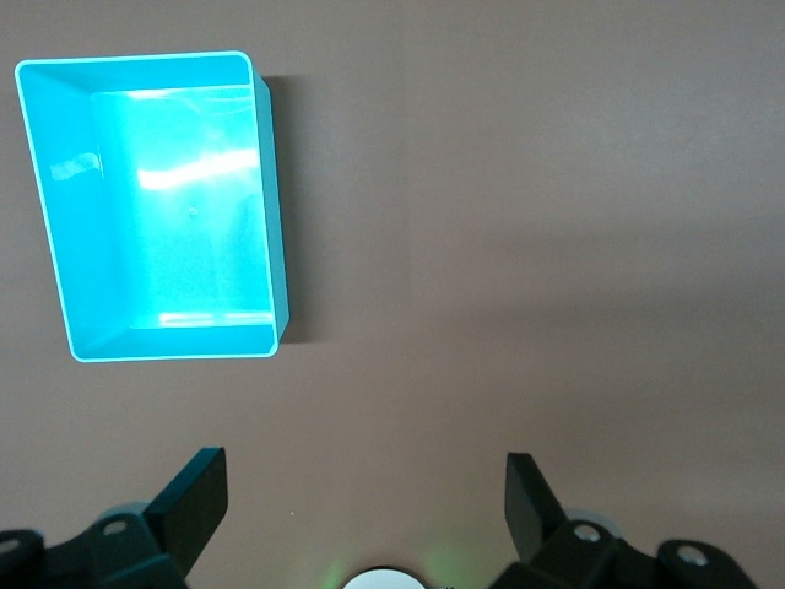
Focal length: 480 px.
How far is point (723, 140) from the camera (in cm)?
57.8
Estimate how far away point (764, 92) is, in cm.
56.6
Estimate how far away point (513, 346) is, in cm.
63.9
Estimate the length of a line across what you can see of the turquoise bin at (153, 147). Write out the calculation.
True span ~ 32.3 cm
Opposite edges: (140, 57), (166, 357)
Span in pixels = sqrt((166 - 140)**2 + (357 - 57)**2) = 301 px
